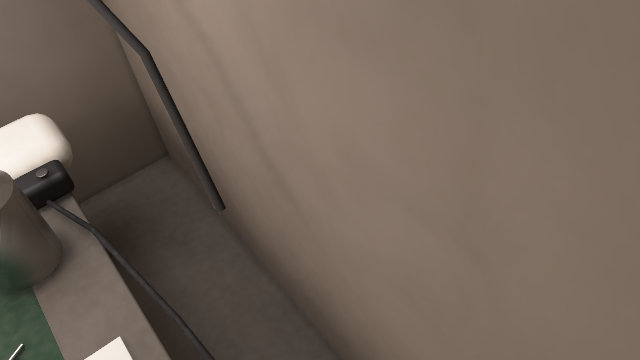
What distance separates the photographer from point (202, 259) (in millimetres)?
2849

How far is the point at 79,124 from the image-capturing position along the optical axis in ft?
9.52

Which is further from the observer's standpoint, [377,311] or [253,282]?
[253,282]

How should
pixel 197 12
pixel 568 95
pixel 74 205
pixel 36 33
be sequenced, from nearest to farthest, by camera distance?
pixel 568 95
pixel 197 12
pixel 74 205
pixel 36 33

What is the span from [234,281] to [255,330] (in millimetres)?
303

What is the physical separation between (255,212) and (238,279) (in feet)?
1.94

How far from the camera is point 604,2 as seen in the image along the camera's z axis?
554 mm

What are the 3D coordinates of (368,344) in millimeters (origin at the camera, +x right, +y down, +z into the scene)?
(175, 594, 1940)

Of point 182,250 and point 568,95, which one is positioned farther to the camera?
point 182,250

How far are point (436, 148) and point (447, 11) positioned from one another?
266 millimetres

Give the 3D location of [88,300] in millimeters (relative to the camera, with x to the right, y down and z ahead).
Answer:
(-820, 427, 1902)

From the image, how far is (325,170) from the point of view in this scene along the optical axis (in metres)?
1.41

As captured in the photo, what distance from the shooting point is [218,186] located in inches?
104.77

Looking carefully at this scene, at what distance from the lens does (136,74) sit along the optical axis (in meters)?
2.89

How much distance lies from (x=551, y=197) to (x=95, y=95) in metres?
2.64

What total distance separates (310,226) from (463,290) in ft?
2.38

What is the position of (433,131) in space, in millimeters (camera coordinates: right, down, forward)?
(195, -83, 921)

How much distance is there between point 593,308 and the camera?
2.692 feet

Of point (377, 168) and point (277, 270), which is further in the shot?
point (277, 270)

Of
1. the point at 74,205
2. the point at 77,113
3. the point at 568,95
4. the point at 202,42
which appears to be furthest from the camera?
the point at 77,113

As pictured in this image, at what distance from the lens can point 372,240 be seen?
1399 mm

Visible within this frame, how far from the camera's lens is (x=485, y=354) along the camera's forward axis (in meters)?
1.21

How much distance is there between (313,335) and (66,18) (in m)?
1.90
